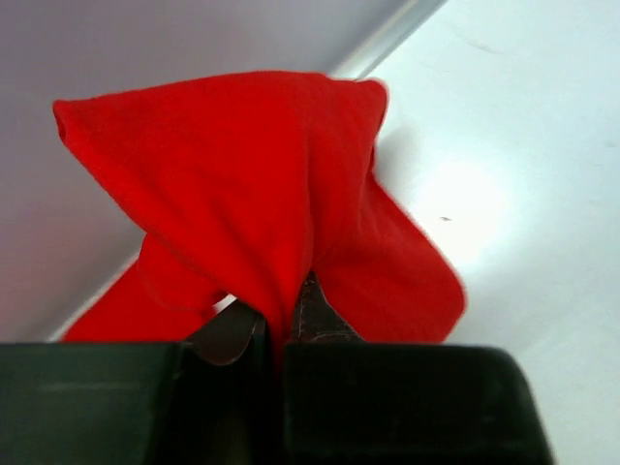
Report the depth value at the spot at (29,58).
approx. 222 mm
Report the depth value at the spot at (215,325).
approx. 91 mm
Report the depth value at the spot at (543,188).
approx. 341 mm
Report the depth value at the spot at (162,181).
approx. 134 mm
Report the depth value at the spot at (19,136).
approx. 254 mm
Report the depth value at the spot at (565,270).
approx. 327 mm
